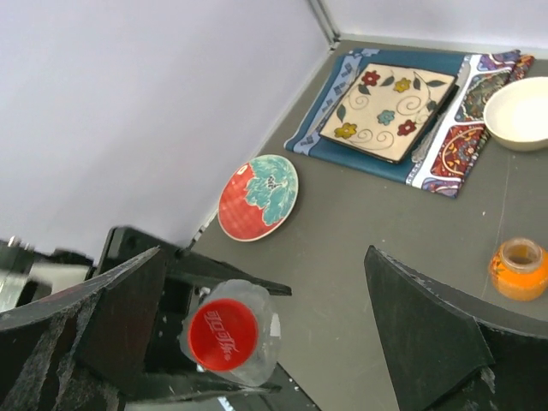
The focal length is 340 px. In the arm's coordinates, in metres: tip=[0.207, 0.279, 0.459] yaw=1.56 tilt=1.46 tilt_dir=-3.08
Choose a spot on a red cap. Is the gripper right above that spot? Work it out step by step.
Red cap: at (223, 334)
Where the gripper would land: (429, 366)
Gap right in the image ≈ -0.021 m
Gap up in the image ≈ -0.032 m (measured in the arm's xy plane; from this camera angle, the point appears above the landing spot)
Image right, in the arm's axes = (cos(yaw), sin(yaw)) = (cos(1.56), sin(1.56)) = (0.011, 1.000)
Image up, in the arm's axes = (-sin(yaw), cos(yaw)) = (-1.000, 0.011)
Move = gap right × image right + gap up × image up = -0.021 × (0.011, 1.000) + (-0.032) × (-1.000, 0.011) = (0.032, -0.021) m
Target = tip + move = (0.207, 0.279) + (0.032, -0.021) = (0.239, 0.258) m
Distance to move = √(0.032² + (-0.021)²) = 0.038 m
Lined up (within 0.02 m)? 0.038 ≥ 0.02, so no
